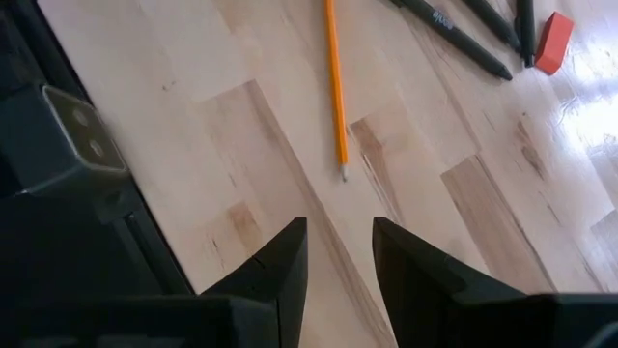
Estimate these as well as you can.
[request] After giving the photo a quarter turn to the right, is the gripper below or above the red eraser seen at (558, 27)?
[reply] above
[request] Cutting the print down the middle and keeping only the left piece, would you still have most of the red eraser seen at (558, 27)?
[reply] no
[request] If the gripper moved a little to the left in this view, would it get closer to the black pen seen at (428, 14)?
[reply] no
